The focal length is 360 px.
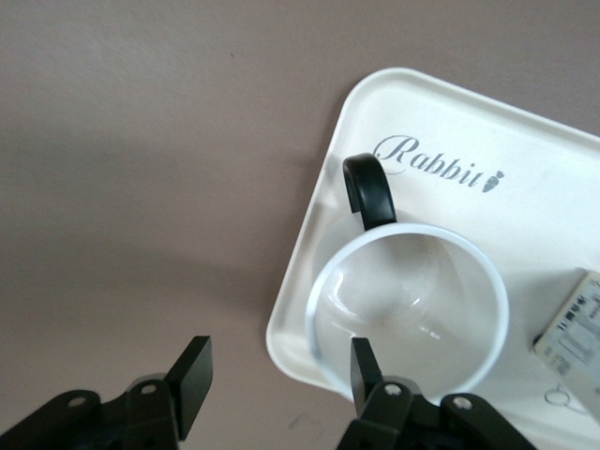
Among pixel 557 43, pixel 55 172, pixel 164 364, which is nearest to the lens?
pixel 557 43

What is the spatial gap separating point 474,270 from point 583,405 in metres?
0.114

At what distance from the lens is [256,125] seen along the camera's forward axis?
0.239 metres

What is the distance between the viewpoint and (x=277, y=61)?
0.757 ft

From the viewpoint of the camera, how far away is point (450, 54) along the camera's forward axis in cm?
22.8

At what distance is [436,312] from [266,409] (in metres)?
0.152

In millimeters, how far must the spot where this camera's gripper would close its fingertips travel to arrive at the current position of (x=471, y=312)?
108

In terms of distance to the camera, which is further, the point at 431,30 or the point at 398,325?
the point at 398,325

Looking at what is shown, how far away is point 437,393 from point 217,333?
0.158 meters

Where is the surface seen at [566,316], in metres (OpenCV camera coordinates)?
(0.182, 0.060, 0.249)

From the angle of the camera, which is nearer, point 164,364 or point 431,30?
point 431,30

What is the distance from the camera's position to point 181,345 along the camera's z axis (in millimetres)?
273

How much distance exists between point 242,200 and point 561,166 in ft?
0.700

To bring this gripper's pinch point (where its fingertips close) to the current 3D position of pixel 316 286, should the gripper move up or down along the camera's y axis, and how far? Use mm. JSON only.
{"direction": "up", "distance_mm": 37}

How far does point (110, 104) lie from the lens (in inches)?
9.37

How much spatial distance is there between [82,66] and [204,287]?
0.167 m

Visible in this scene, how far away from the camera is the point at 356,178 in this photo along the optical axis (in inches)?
6.73

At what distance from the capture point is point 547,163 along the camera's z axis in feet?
0.779

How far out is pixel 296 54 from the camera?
0.754ft

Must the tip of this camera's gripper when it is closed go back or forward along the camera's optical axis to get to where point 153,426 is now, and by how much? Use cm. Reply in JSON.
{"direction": "back", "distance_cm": 7.5}

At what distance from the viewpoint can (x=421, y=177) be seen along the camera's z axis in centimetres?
24.0

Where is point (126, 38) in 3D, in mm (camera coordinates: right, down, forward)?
(-113, -121, 229)

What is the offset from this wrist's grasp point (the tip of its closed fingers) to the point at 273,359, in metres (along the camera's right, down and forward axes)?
(-0.011, 0.031, 0.094)

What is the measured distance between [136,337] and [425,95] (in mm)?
266

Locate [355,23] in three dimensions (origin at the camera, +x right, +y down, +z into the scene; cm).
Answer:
(3.3, -12.8, 22.5)

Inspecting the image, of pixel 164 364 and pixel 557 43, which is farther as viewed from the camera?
pixel 164 364

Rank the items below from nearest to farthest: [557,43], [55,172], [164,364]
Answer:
[557,43]
[55,172]
[164,364]
